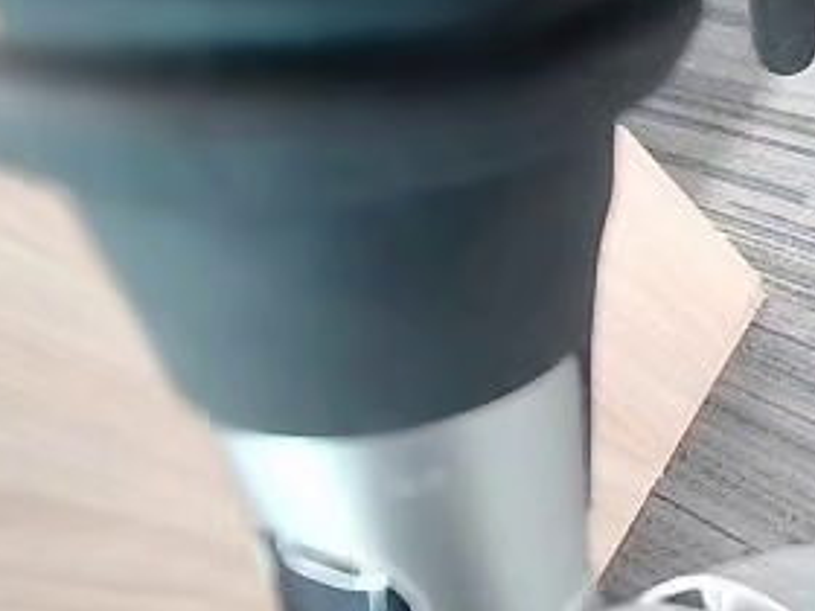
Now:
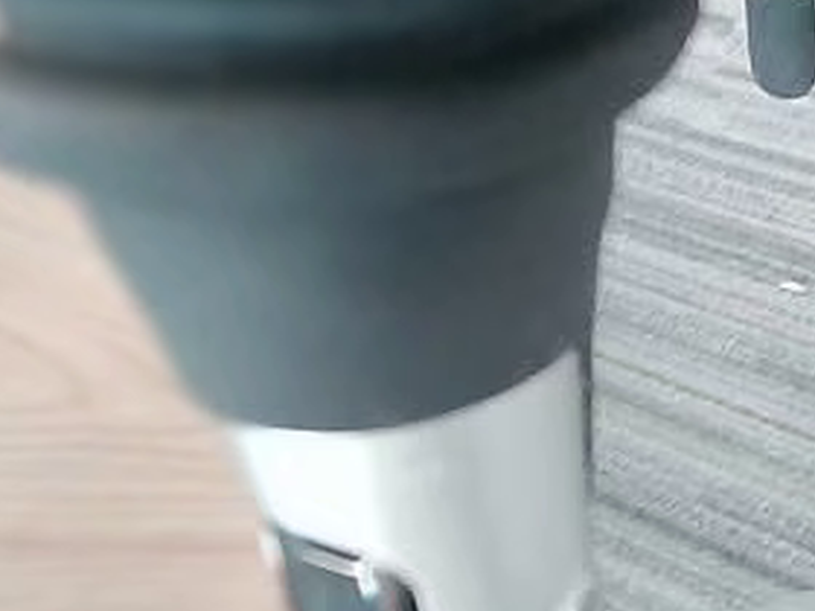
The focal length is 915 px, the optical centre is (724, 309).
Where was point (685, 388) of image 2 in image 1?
out of view
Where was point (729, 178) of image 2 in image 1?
out of view
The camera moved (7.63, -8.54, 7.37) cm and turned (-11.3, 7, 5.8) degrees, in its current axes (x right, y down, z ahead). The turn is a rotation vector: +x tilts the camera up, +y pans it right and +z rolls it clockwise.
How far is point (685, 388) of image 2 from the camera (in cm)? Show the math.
Same point in image 1: out of view, so can't triangulate
Depth ~ 63.9 cm
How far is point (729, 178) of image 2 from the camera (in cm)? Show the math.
Same point in image 1: out of view, so can't triangulate
Depth ~ 67.1 cm
